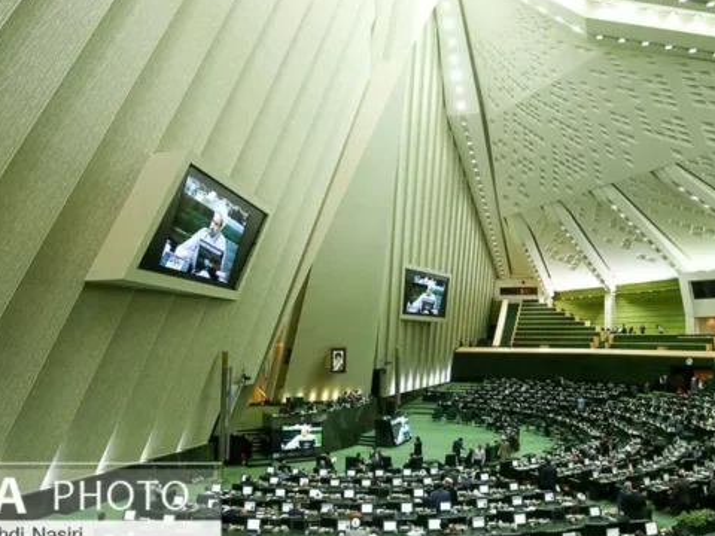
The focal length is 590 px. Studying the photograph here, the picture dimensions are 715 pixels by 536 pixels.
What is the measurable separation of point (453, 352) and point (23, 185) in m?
28.2

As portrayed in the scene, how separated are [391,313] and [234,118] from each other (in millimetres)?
14798

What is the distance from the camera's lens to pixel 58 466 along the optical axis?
10070 millimetres

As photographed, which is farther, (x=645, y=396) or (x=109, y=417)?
(x=645, y=396)

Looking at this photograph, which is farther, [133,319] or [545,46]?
[545,46]

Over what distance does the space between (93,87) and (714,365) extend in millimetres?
24000

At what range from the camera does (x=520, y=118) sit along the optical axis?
2405 centimetres

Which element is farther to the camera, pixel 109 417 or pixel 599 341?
pixel 599 341

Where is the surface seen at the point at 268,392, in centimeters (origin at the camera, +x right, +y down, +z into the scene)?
(-413, 599, 2899)

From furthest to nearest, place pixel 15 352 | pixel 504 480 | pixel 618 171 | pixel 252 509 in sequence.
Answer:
pixel 618 171, pixel 504 480, pixel 252 509, pixel 15 352

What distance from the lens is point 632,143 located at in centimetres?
2022

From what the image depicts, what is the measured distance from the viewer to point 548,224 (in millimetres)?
30454

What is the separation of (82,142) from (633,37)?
13.7 metres

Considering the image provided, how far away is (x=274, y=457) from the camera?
55.2 feet

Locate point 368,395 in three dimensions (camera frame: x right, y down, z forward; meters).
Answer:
(0.52, 5.03, 23.28)

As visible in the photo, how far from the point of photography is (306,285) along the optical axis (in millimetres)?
22319

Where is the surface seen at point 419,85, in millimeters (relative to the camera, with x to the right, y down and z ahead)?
(2658, -7631, 24494)

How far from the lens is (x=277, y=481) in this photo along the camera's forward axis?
11.7 meters

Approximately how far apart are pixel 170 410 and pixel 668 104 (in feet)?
53.4

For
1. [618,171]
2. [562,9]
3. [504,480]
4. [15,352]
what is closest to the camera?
[15,352]

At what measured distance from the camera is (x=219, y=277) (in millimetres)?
11490

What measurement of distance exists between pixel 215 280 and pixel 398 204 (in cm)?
1329

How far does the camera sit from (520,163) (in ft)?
89.2
